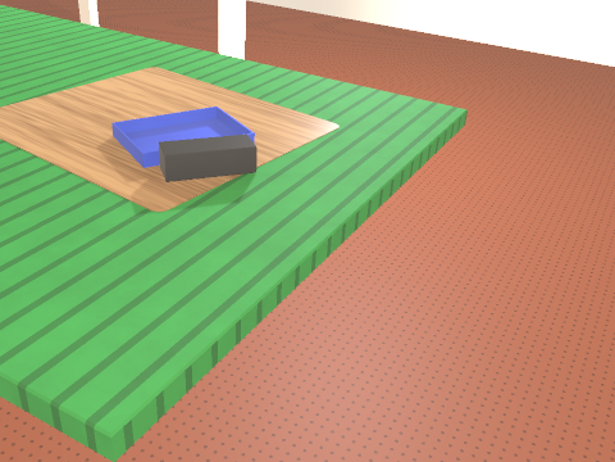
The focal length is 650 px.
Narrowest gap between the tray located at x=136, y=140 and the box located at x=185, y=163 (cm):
0.8 cm
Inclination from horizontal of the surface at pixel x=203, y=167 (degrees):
90 deg
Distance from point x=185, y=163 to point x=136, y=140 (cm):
13.8 cm
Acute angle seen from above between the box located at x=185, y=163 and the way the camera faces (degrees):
67 deg
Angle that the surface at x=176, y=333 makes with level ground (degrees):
0 deg
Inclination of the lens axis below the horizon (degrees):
30 deg
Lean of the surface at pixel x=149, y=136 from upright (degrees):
89 deg
